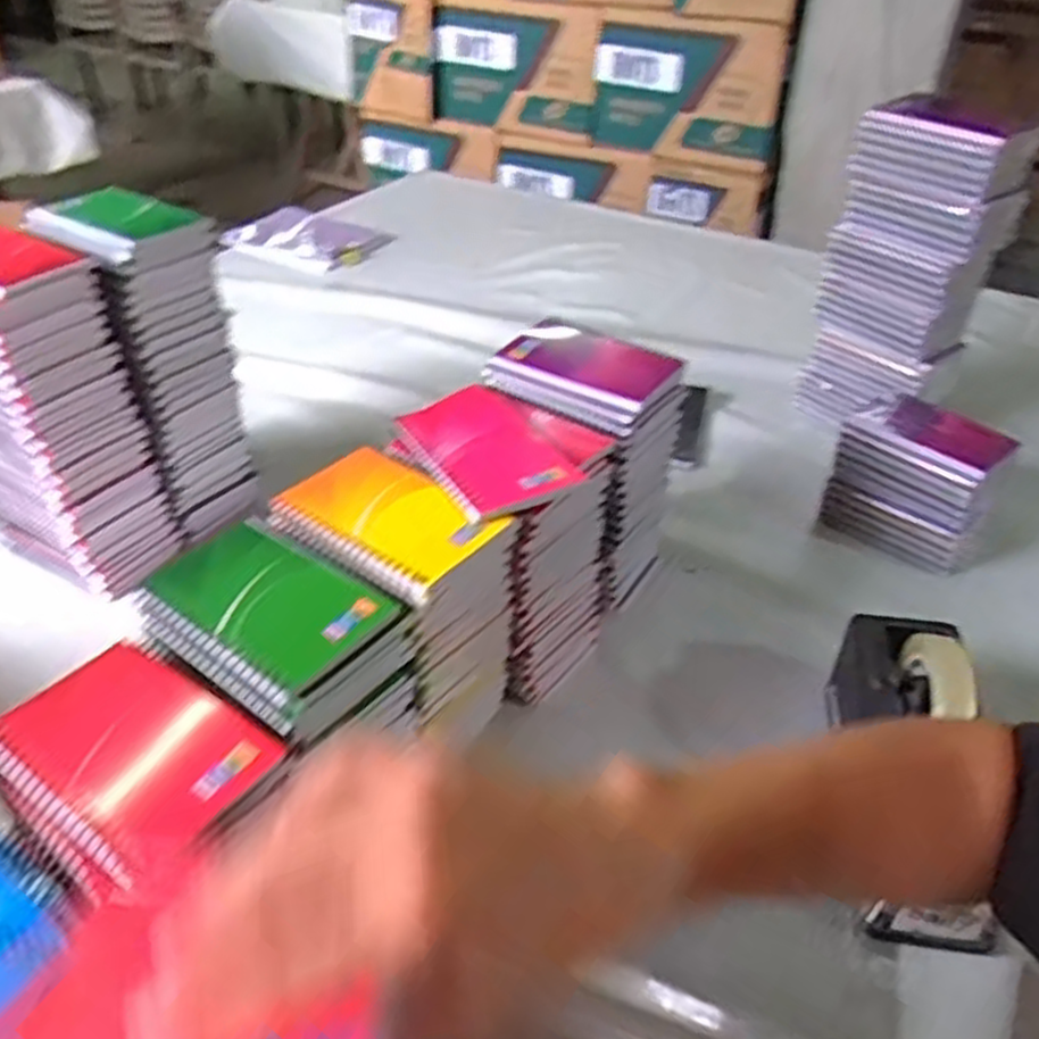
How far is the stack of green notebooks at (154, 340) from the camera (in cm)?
76.7
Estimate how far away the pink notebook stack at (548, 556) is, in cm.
65.4
